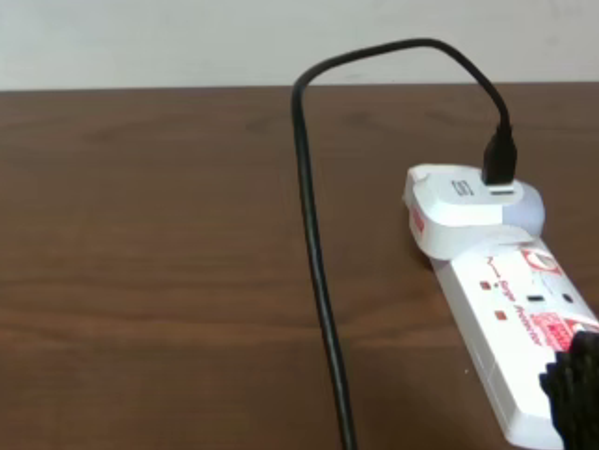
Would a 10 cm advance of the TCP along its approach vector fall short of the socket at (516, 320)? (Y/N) Y
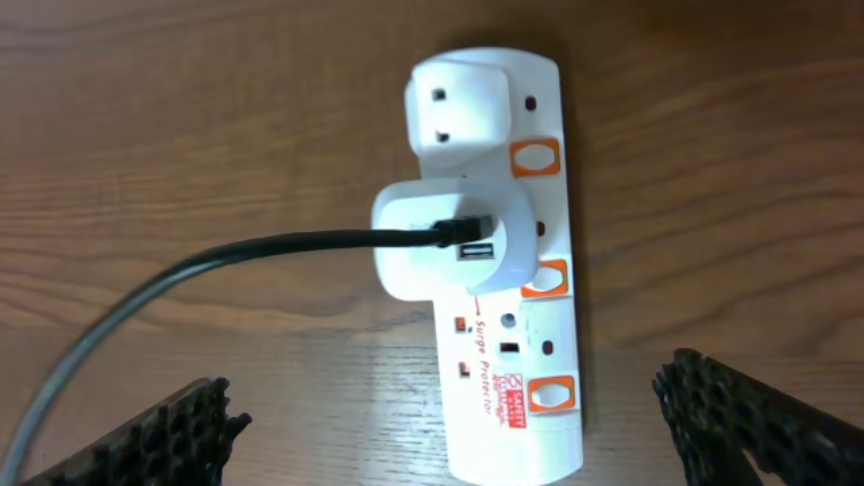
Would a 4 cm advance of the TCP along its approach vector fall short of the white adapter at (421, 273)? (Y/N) Y
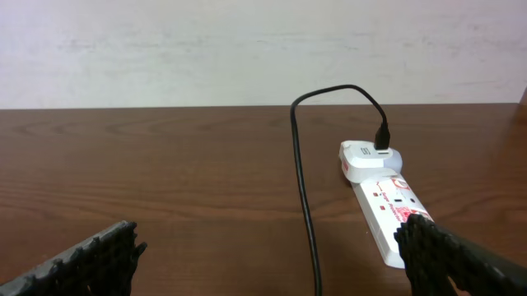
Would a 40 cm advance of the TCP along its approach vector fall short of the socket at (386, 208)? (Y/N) N
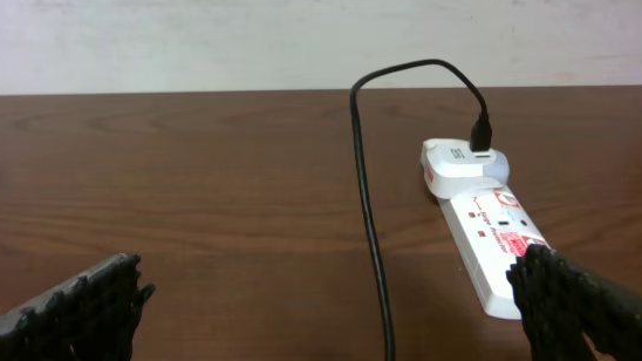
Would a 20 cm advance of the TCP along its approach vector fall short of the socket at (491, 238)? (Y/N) N
